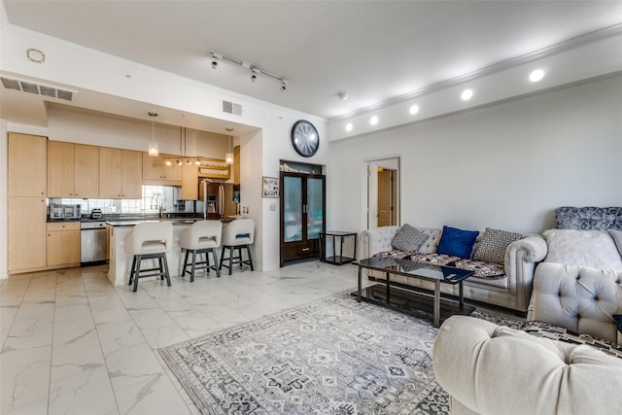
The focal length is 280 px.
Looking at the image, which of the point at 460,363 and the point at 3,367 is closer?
the point at 460,363

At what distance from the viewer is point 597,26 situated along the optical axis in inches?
111

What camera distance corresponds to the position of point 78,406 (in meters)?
1.67

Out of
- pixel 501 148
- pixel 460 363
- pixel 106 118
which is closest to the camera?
pixel 460 363

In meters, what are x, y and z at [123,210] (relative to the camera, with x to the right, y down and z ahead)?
(-4.16, 0.06, 6.17)

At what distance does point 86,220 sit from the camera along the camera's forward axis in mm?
5465

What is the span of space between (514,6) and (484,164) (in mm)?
2076

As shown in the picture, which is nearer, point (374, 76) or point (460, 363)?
point (460, 363)

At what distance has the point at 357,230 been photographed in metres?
5.88

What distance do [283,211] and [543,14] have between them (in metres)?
4.34

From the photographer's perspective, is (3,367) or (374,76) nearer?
(3,367)

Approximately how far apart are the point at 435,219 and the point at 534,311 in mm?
2756

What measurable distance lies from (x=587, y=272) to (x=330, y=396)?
1849 millimetres

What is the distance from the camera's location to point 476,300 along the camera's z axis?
11.1 ft

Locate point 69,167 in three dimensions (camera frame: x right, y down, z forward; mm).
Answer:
(-4655, -768, 5344)

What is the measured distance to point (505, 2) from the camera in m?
2.49

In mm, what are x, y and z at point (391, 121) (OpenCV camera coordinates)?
(1415, -1527, 4895)

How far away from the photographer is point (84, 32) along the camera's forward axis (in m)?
2.96

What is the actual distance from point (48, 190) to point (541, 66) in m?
7.91

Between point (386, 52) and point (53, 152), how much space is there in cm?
608

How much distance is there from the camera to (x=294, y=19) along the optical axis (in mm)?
2773

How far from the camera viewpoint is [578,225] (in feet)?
10.3

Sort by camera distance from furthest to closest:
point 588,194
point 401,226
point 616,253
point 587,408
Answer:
point 401,226 → point 588,194 → point 616,253 → point 587,408
